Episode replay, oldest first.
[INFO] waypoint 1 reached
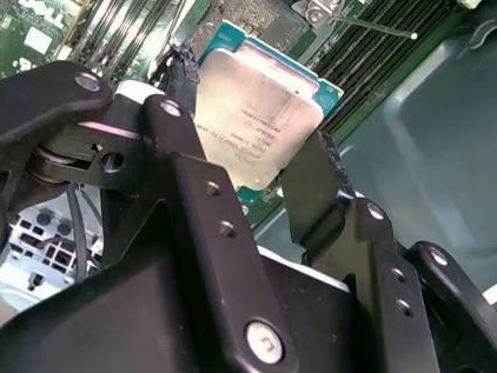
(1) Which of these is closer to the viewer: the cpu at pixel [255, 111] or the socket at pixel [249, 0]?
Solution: the cpu
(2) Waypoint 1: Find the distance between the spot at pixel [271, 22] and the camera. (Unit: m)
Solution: 0.25 metres
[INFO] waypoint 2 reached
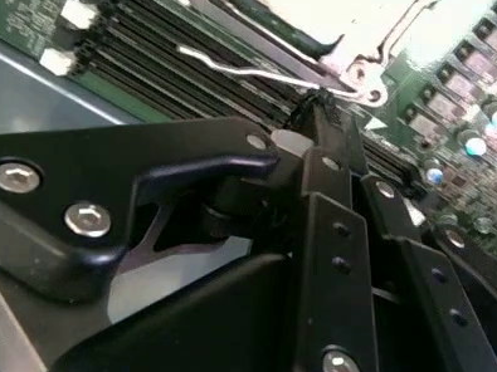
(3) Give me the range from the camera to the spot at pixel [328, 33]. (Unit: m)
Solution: 0.17 metres
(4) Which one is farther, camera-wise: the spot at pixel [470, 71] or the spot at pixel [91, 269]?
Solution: the spot at pixel [470, 71]
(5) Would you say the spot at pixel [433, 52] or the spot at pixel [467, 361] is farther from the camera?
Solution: the spot at pixel [433, 52]
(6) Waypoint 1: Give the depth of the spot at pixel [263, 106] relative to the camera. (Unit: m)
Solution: 0.15 metres
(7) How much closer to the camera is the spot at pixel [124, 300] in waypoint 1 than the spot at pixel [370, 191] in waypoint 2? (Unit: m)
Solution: 0.06 metres
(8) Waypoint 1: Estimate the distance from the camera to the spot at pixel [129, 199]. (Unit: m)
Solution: 0.11 metres
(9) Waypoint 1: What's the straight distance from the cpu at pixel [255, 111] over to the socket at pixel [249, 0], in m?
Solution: 0.12 metres
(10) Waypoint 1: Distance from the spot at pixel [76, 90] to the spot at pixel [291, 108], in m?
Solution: 0.07 metres
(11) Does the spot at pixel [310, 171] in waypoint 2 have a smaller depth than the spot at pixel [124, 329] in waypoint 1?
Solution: nope
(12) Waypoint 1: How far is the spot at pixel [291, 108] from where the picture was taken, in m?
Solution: 0.15 metres
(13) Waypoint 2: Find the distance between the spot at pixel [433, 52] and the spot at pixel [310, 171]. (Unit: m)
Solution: 0.10 metres
